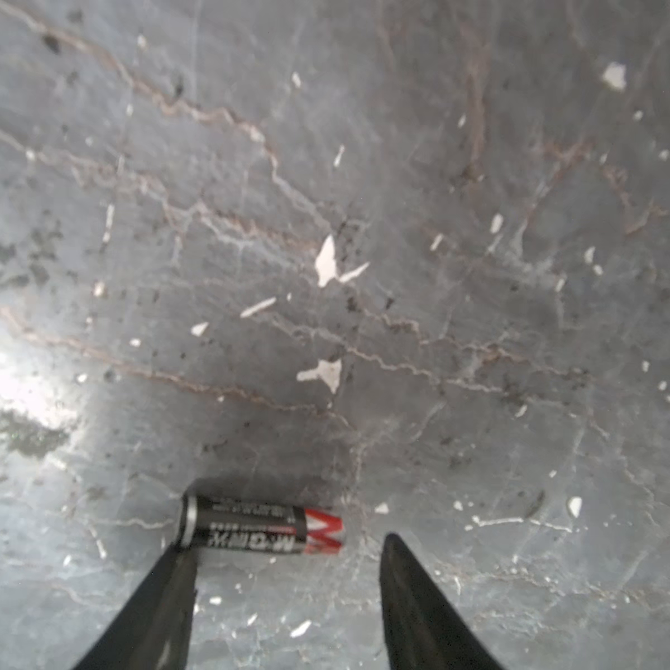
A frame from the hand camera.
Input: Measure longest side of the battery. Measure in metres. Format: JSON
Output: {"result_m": 0.044}
